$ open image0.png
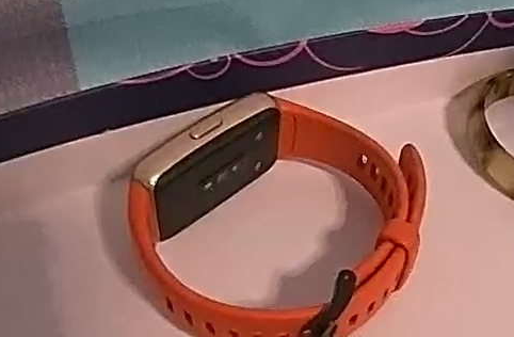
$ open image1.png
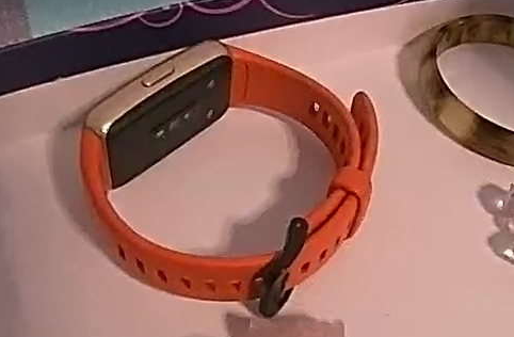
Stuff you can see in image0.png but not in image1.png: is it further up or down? up
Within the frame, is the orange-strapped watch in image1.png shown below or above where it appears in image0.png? above
